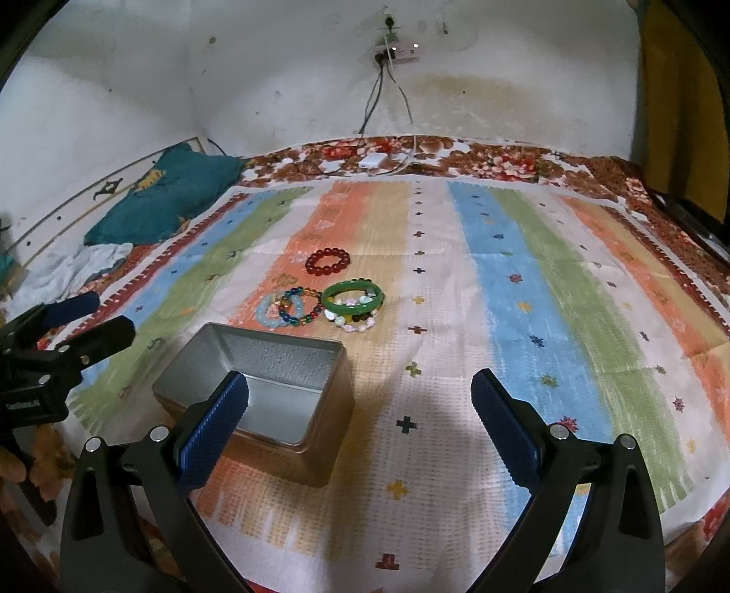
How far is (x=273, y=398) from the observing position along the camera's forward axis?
0.781 ft

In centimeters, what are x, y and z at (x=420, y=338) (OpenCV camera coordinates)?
(6.0, 4.2, 28.9)

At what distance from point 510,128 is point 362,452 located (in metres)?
1.18

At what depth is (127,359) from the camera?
27.8 cm

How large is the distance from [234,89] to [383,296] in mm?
1272

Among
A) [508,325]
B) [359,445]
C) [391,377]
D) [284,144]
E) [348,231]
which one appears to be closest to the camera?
[359,445]

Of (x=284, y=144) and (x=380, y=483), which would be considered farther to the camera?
(x=284, y=144)

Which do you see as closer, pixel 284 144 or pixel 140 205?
pixel 140 205

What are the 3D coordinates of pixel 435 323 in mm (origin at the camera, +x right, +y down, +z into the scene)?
(79, 27, 304)

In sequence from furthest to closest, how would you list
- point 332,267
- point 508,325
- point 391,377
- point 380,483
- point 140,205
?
point 140,205
point 332,267
point 508,325
point 391,377
point 380,483

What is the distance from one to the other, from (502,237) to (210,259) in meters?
0.55

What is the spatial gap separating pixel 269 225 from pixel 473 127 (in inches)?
34.20

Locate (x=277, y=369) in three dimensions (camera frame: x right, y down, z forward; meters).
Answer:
(-0.079, 0.064, 0.242)

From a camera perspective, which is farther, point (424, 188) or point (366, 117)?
point (366, 117)

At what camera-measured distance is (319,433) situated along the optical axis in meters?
0.15

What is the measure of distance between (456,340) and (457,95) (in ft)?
3.32

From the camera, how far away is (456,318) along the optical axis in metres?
0.31

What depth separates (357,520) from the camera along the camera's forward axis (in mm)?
147

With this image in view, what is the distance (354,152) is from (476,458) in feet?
3.46

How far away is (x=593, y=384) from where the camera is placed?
205mm

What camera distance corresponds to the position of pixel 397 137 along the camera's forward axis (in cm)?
96.3

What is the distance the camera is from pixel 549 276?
35.4 cm

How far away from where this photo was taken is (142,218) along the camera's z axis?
1.997ft
